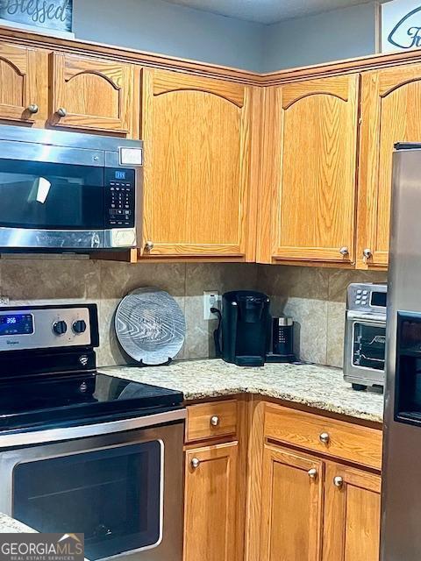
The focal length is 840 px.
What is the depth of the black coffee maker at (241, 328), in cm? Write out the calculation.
Opposite edges: (240, 290), (240, 365)
Physical span ≈ 32.0 cm
Span in the image = 365 − 290 = 75 px
Depth = focal length × physical span / span in the image = 840 × 32.0 / 75 = 358.4 cm
